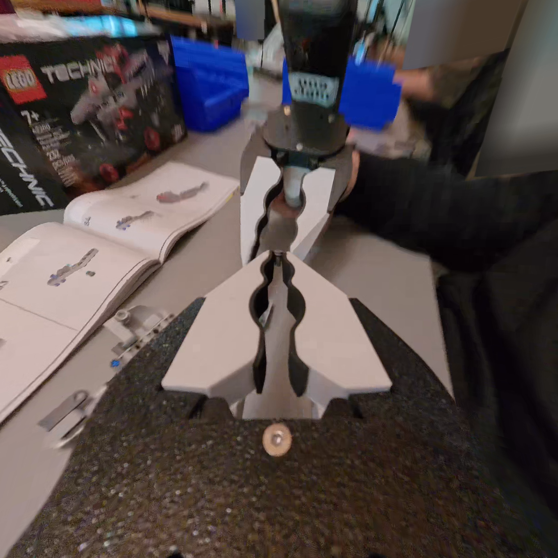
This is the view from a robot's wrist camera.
> Please compare the spot at pixel <383, 55> and the spot at pixel <489, 284> and say which is nearer to the camera.
the spot at pixel <489, 284>
> Please compare the spot at pixel <23, 448> and the spot at pixel <463, 244> and say which is nearer to the camera.
the spot at pixel <23, 448>
> Please compare the spot at pixel <116, 329> and the spot at pixel <181, 233> and say which is nearer to the camera.
the spot at pixel <116, 329>
> Depth reading at the spot at pixel <381, 12> (mm)?
3463 millimeters
> Distance from the spot at pixel <489, 284> to the spot at pixel <181, 233> (mm)?
342 millimeters
> Determine the distance from the spot at pixel <381, 12> to the spot at pixel <463, 244>. Give it in mm.
5180 millimeters
> How far apart, point to point, are the spot at pixel <383, 55> and the spot at pixel <116, 329> (mm)?
1703 millimeters
